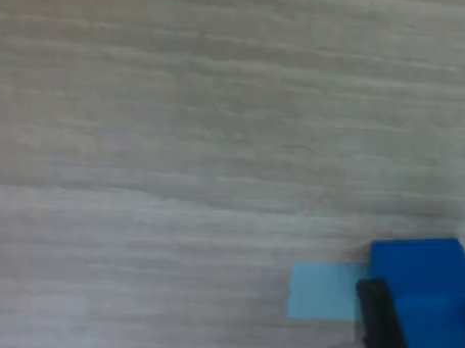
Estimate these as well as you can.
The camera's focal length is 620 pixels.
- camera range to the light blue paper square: 7 inches
